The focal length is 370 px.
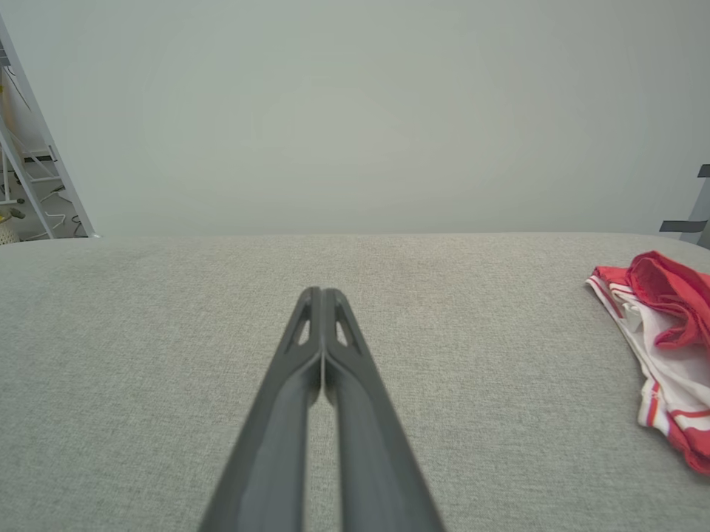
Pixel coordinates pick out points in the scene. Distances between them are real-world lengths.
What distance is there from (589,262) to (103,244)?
1.994 ft

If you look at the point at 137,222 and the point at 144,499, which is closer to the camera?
the point at 144,499

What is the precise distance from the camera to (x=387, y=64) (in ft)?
1.798

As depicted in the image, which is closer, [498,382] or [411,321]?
[498,382]

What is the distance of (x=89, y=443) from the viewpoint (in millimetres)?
218

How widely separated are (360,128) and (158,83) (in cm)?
36.8

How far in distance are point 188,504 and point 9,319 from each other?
0.306 meters

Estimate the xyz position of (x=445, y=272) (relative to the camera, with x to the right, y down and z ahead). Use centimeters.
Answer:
(9.0, 0.6, 38.3)

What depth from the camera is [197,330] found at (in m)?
0.305

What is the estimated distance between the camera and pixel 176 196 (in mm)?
717

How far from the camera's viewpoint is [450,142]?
0.599 metres

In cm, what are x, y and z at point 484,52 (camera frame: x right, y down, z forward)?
(17.9, -30.1, 52.9)

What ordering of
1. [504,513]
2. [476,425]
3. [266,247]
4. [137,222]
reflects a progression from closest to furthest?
1. [504,513]
2. [476,425]
3. [266,247]
4. [137,222]

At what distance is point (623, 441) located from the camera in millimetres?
223

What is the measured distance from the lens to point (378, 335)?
0.978ft

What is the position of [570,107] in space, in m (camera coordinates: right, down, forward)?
(0.307, -0.228, 0.554)

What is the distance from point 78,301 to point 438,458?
37.1 cm

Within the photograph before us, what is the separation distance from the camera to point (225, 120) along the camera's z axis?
62.1 centimetres

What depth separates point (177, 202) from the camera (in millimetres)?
725

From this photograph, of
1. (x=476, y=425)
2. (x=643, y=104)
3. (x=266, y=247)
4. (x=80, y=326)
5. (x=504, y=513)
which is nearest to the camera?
(x=504, y=513)

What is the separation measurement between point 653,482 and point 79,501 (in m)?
0.319

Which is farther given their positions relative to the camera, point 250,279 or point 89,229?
point 89,229

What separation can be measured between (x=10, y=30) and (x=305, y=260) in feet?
2.459
